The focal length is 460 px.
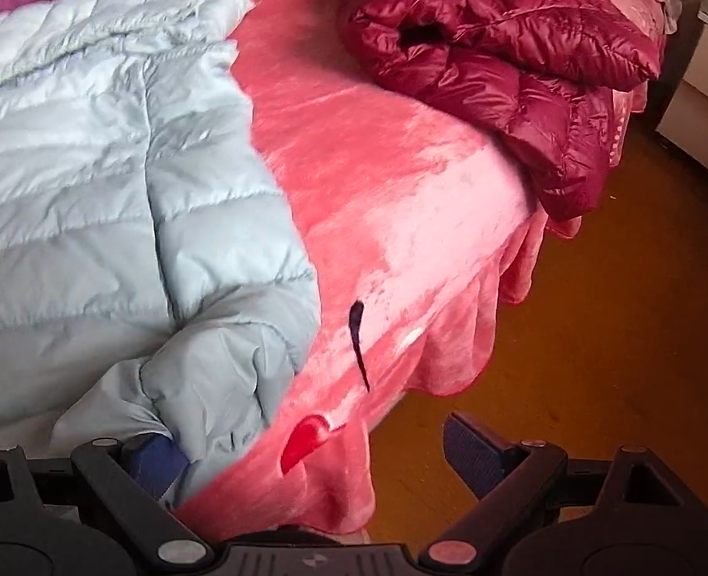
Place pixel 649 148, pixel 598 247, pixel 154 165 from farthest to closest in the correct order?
1. pixel 649 148
2. pixel 598 247
3. pixel 154 165

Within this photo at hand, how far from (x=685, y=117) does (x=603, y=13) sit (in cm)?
108.0

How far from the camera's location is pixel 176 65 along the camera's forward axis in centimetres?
24.6

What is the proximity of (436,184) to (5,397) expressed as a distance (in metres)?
0.256

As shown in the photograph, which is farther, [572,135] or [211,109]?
[572,135]

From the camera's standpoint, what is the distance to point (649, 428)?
0.672 meters

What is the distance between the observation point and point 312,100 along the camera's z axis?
290 millimetres

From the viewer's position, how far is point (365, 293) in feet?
0.831

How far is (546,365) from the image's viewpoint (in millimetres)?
726

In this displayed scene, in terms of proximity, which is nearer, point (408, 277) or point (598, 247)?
point (408, 277)

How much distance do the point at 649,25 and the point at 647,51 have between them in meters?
0.668

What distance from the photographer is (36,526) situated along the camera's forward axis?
0.050 meters

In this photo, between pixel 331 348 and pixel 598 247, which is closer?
pixel 331 348

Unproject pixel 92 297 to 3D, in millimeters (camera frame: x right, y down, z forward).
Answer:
(-104, 3, 164)

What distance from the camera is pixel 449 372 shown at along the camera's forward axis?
40.0 cm

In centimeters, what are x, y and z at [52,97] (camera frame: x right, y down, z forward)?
(-19.7, -13.0, 24.1)

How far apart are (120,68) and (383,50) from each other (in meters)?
0.176

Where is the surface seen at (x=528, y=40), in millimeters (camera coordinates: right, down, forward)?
(138, -195, 306)

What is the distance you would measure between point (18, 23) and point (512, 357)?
0.795 m

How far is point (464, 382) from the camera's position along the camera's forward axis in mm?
430

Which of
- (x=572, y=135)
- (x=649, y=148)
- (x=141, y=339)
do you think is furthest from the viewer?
(x=649, y=148)

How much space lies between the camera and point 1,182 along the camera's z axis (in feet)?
0.640

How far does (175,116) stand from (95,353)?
155 millimetres
